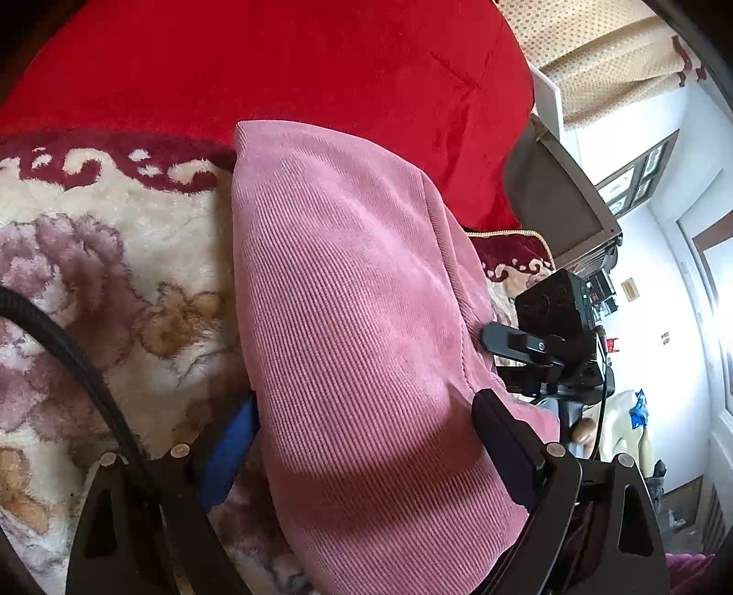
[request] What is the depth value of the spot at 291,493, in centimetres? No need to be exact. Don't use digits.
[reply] Nine centimetres.
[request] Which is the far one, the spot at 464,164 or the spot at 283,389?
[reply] The spot at 464,164.
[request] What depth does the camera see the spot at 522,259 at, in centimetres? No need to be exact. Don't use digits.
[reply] Fifty-nine centimetres.
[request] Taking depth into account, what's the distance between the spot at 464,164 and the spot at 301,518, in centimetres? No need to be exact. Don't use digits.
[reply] Fifty-seven centimetres.
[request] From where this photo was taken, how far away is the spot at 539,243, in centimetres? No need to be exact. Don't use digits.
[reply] Sixty-one centimetres.
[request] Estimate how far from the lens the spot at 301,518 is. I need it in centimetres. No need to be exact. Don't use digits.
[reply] Nine centimetres.
